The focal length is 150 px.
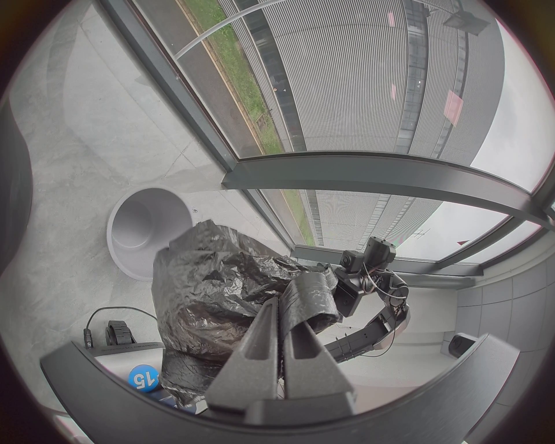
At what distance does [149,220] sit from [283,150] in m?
0.627

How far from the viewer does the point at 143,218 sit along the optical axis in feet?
1.336

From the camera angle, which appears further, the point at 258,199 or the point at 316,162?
the point at 258,199

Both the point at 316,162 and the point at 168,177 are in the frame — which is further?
the point at 316,162

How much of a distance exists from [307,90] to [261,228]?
0.993 meters

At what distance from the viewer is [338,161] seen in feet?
1.886

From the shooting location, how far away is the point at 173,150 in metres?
0.491

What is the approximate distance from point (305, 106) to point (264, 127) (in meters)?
0.202

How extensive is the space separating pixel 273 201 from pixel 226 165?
0.476 meters

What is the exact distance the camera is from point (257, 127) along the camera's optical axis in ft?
1.909

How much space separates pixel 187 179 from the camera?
0.579 m

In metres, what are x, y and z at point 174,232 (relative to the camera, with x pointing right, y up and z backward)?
(-0.314, -0.027, -0.404)

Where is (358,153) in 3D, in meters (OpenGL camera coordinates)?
(0.338, 0.291, -0.542)

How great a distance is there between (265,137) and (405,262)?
1854mm

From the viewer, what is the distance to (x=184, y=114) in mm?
480

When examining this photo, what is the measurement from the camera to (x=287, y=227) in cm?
153.2

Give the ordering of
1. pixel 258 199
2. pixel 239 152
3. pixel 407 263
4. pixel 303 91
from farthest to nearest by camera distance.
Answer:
pixel 407 263, pixel 258 199, pixel 239 152, pixel 303 91

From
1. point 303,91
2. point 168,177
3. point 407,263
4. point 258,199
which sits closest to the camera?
point 303,91

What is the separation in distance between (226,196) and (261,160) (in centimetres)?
27.9

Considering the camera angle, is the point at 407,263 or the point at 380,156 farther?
the point at 407,263

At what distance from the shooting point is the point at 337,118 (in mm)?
448

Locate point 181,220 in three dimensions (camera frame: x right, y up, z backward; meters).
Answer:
(-0.279, 0.008, -0.391)

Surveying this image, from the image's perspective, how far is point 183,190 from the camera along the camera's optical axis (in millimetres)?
567
